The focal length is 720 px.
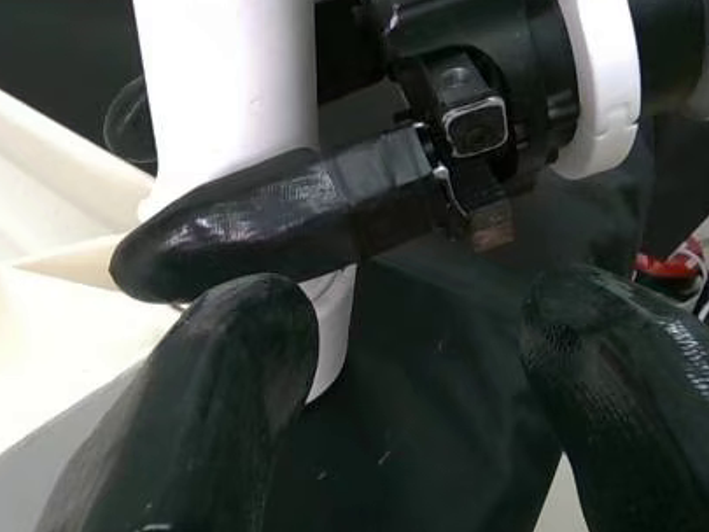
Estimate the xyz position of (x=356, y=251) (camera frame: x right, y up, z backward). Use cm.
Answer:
(0.1, 0.3, -14.0)

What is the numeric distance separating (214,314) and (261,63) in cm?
7.3

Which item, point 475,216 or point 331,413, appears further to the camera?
point 331,413

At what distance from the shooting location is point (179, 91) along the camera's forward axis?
0.144 metres

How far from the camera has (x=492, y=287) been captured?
0.796 ft

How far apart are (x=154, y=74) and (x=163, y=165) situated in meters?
0.021

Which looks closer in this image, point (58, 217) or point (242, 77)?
point (242, 77)

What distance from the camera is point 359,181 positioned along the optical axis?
0.135m

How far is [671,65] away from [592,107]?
2.5cm

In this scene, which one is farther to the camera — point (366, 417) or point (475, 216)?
point (366, 417)

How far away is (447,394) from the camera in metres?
0.206

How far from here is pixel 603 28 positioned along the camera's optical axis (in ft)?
0.432

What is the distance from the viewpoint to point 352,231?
0.450 feet

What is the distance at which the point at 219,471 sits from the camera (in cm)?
6.3

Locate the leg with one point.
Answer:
[217, 11]

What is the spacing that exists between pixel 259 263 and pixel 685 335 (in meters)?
0.084

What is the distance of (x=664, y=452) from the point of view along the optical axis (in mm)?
65

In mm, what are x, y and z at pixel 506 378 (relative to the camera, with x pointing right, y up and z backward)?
(45, -33, -211)
